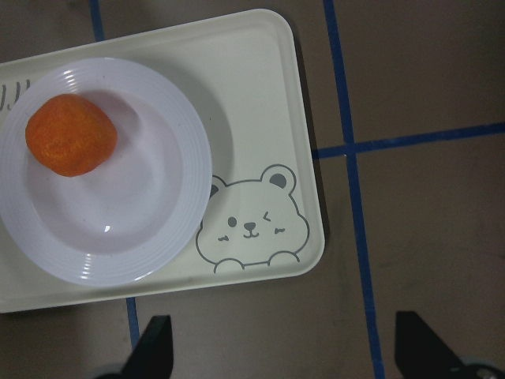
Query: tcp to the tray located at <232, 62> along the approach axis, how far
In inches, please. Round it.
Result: 9 in
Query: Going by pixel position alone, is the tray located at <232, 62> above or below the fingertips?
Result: above
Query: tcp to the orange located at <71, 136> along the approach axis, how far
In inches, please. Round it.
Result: 6 in
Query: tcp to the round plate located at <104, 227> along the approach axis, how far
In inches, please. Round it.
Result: 9 in
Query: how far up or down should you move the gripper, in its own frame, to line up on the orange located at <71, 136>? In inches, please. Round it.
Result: up by 4 in
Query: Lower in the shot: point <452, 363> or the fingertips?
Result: point <452, 363>
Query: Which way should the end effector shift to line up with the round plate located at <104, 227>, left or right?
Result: left
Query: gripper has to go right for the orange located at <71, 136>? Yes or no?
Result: no
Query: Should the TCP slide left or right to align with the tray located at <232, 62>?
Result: left
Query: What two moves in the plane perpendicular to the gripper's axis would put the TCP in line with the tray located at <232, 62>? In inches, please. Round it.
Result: left by 1 in / up by 7 in
